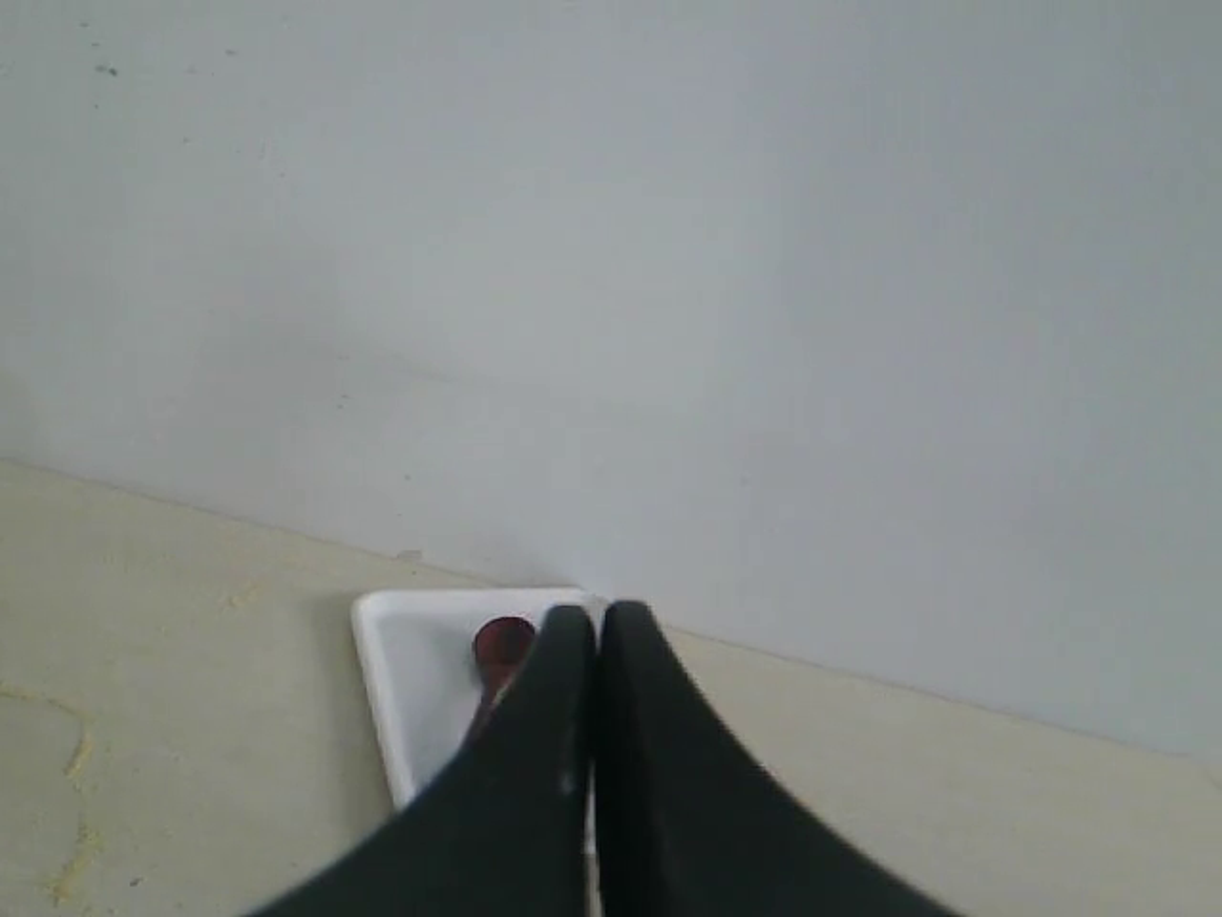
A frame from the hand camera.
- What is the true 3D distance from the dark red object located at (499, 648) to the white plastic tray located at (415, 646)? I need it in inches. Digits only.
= 2.2
